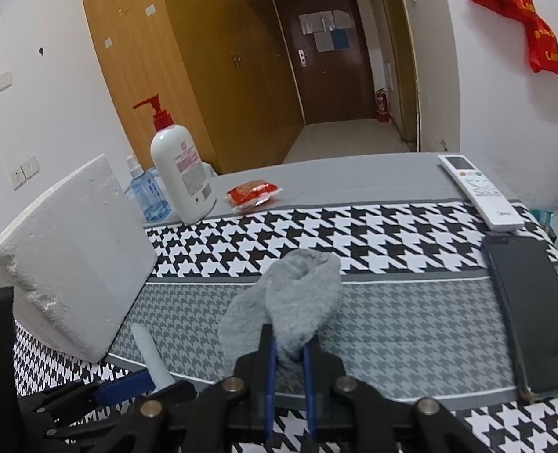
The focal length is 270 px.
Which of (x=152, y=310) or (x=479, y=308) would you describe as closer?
(x=479, y=308)

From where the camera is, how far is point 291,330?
0.323 ft

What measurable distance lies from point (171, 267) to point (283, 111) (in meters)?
2.779

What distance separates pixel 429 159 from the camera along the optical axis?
387 millimetres

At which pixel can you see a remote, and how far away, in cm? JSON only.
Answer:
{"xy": [481, 192], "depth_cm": 25.1}

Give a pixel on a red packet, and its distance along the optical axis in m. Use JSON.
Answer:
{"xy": [253, 195], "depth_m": 0.359}

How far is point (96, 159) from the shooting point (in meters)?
0.242

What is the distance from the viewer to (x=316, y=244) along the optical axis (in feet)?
0.908

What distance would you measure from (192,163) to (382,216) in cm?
26.6

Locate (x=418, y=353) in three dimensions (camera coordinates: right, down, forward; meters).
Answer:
(0.096, 0.085, 0.153)

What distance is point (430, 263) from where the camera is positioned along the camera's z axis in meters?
0.215

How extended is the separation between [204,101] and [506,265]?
152.9 cm

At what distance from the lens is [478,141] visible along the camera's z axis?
93.4 centimetres

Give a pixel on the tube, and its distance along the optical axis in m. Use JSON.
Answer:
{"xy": [147, 350], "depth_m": 0.200}

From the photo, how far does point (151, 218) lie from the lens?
0.446 meters

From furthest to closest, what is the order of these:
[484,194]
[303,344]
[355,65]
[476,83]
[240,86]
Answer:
[355,65], [240,86], [476,83], [484,194], [303,344]

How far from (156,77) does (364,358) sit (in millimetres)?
1603

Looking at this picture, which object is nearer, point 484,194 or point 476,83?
point 484,194

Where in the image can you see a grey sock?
(297, 293)

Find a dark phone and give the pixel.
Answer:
[538, 315]

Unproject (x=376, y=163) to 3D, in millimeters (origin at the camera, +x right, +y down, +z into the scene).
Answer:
(154, -104, 405)

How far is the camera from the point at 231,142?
165.0cm

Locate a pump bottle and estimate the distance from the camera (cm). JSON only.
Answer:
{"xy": [182, 174], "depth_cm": 35.5}
